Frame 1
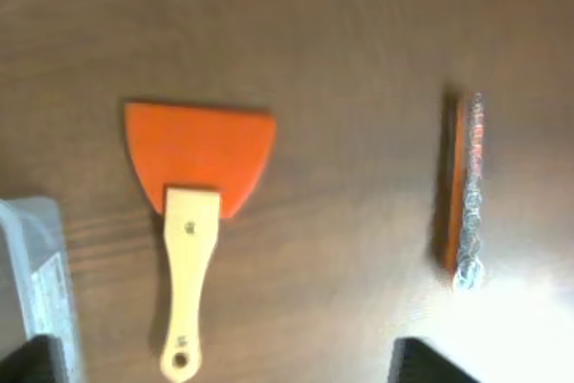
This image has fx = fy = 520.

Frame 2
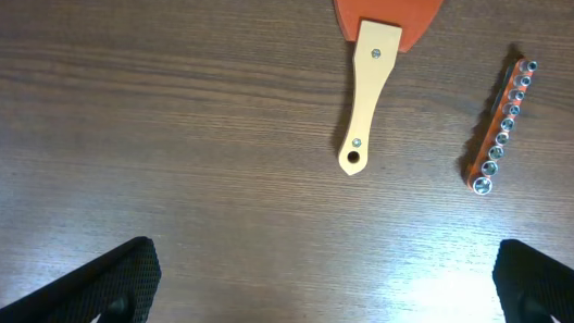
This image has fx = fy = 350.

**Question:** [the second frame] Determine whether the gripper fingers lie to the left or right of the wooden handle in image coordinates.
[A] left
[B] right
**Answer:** A

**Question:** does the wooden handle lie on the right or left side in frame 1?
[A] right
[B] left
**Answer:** B

